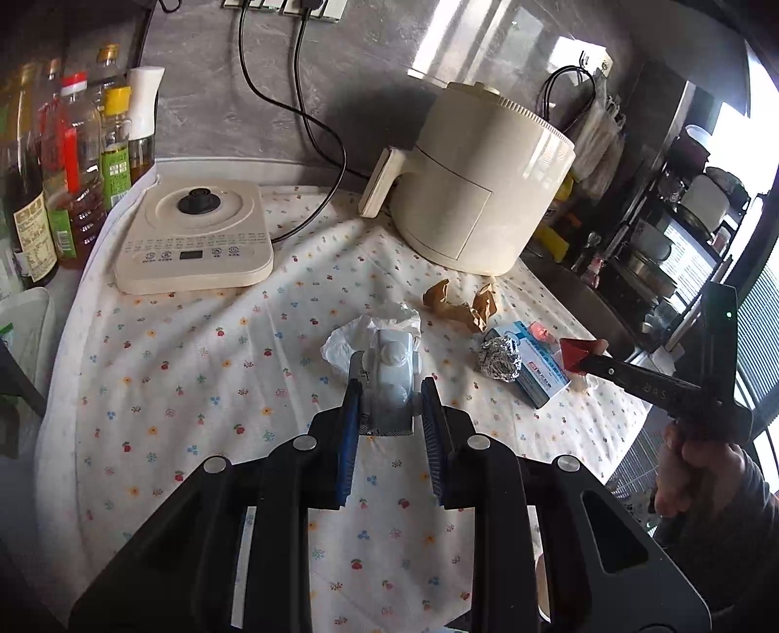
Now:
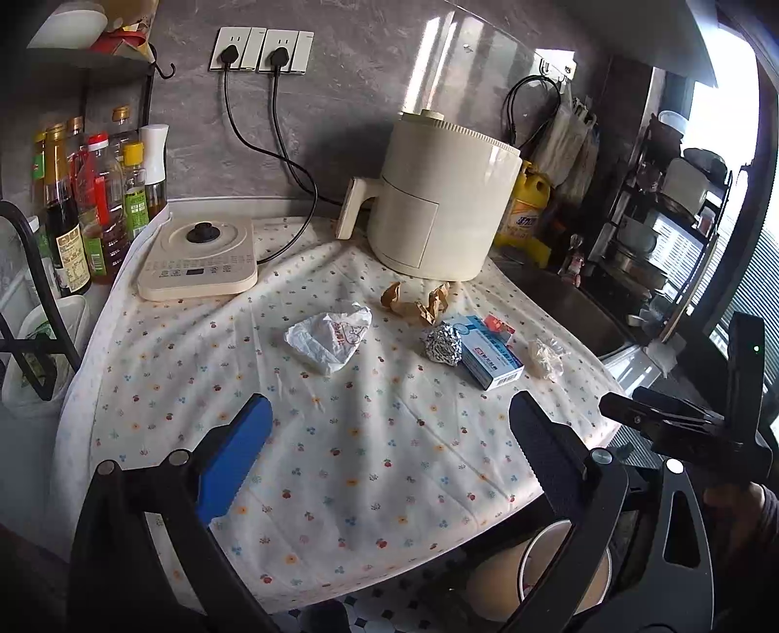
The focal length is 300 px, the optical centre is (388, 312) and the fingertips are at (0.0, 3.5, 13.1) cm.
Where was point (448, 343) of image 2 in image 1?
[509, 359]
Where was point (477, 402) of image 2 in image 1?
[532, 424]
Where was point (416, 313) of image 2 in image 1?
[464, 318]
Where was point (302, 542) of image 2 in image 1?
[384, 614]
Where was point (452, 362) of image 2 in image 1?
[510, 379]
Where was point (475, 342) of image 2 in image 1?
[527, 355]
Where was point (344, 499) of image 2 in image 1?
[424, 559]
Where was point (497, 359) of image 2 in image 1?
[549, 374]
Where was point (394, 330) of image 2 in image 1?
[440, 337]
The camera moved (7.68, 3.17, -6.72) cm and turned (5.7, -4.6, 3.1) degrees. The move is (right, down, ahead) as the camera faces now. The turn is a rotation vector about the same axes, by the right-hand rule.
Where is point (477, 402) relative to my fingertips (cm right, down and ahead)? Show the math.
Same point in image 1: (532, 424)
Lens distortion: too large to triangulate
Depth ≈ 30.8 cm
Right of the camera ≈ 9.7 cm
Down from the camera ≈ 10.0 cm
Offset = (right, down, depth) - fingertips = (9.7, 10.0, 30.8) - (0.0, 3.5, 13.1) = (9.7, 6.5, 17.7) cm
Between the fingers? no
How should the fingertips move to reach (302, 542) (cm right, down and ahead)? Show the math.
Same point in image 1: (384, 614)
Lens distortion: too large to triangulate
Depth ≈ 15.9 cm
Right of the camera ≈ -6.1 cm
Down from the camera ≈ 16.3 cm
Offset = (right, down, depth) - fingertips = (-6.1, 16.3, 15.9) - (0.0, 3.5, 13.1) = (-6.1, 12.8, 2.8) cm
Between the fingers? no
